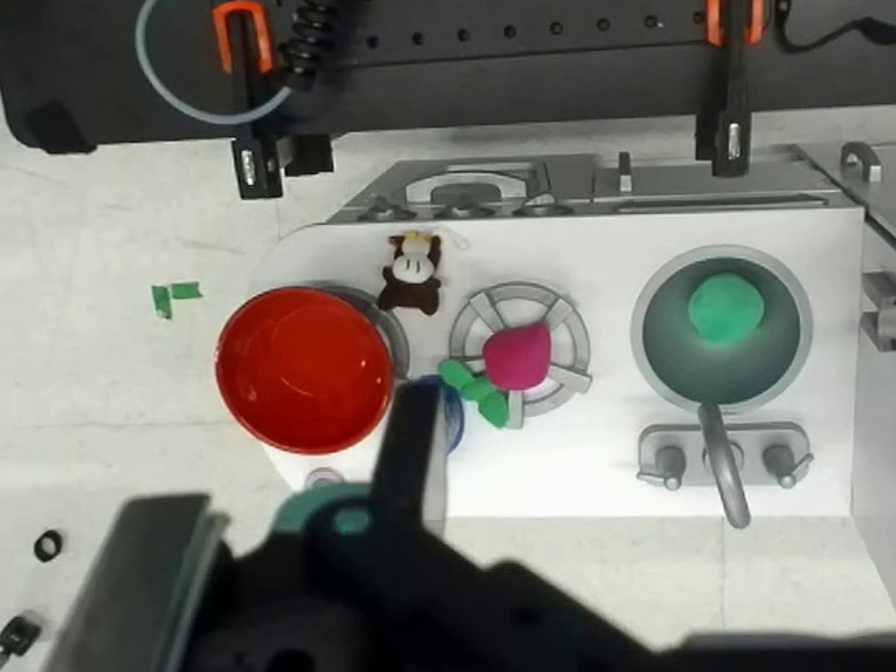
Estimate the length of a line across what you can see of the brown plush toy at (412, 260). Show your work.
Physical size ≈ 6.8 cm
Edge pixels: (408, 307), (415, 232)
Apparent size = √((415 - 408)² + (307 - 232)²) = 75 px
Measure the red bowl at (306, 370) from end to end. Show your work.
Physical size ≈ 15.7 cm
Edge pixels: (215, 371), (392, 371)
Apparent size = 392 - 215 = 177 px
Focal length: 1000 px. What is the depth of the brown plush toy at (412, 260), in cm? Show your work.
Distance = focal length · physical size / apparent size = 1000 · 6.8 / 75 = 90.7 cm
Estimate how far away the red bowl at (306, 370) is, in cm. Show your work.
Distance = focal length · physical size / apparent size = 1000 · 15.7 / 177 = 88.7 cm
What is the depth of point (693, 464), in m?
0.95
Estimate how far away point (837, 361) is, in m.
0.91
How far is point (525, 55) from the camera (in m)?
0.68
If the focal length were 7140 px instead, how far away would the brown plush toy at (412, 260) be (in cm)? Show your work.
Distance = focal length · physical size / apparent size = 7140 · 6.8 / 75 = 647.4 cm
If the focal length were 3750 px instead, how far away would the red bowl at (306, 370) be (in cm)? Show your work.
Distance = focal length · physical size / apparent size = 3750 · 15.7 / 177 = 332.6 cm
